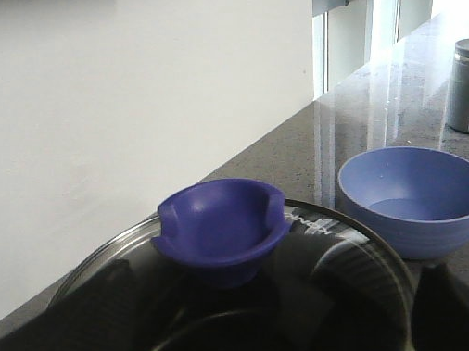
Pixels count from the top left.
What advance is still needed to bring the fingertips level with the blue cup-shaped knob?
Around 8.2 centimeters
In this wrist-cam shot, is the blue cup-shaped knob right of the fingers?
Nope
